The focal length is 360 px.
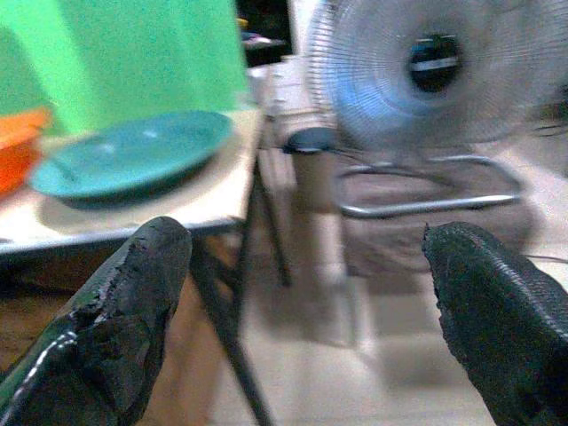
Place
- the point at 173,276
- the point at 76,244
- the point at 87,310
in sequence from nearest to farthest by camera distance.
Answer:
the point at 87,310 → the point at 173,276 → the point at 76,244

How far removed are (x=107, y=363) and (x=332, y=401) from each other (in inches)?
34.45

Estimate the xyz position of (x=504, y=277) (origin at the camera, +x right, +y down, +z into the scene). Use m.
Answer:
(0.041, 0.013, 0.067)

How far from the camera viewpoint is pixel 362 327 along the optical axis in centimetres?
95.8

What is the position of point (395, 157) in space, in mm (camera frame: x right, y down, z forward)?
(261, -122, 847)

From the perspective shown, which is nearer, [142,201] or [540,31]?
[142,201]

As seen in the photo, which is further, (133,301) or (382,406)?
(382,406)

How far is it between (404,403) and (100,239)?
76.0 cm

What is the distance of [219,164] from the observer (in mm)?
409

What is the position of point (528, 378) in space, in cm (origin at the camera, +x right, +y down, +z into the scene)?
(4.2, 2.9, 6.2)

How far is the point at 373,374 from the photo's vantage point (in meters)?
0.85

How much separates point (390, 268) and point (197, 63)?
21.86 inches

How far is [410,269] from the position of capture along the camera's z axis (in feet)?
2.56

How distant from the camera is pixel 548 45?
613mm

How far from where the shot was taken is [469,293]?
7.6 cm

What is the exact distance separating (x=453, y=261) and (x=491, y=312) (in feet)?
0.05

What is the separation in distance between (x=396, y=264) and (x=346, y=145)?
0.932 feet

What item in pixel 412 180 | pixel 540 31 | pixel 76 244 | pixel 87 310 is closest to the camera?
pixel 87 310

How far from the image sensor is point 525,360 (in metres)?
0.06

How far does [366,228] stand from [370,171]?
0.642 ft

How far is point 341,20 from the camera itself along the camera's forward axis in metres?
0.63

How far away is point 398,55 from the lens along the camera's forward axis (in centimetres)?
63.5

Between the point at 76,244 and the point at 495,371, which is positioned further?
the point at 76,244
